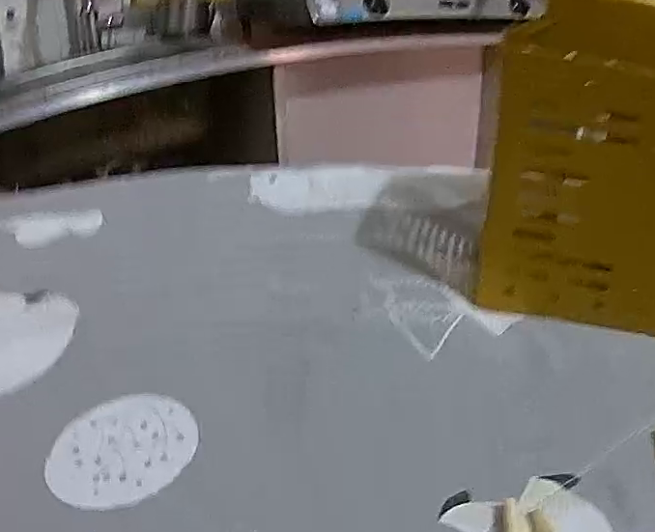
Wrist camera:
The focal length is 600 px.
Measured from the camera, the yellow slotted utensil holder at (640, 180) is 237 mm away.
In terms of distance to the camera, between the spot at (243, 448) and the spot at (428, 24) the larger belongs to the spot at (428, 24).
The yellow slotted utensil holder at (640, 180) and the spot at (243, 448) are 201 mm apart.
In this image, the depth of the spot at (182, 4) is roughly 1297 mm.
The segment joining the spot at (428, 24) and the spot at (558, 165) has a length of 1082 mm.
A straight line from the spot at (542, 329) to the spot at (182, 4) would be 1300 mm long.
The spot at (397, 461) lies at a distance from the spot at (583, 18) of about 241 mm.
The spot at (583, 18) appears at a camera distance of 276 mm.
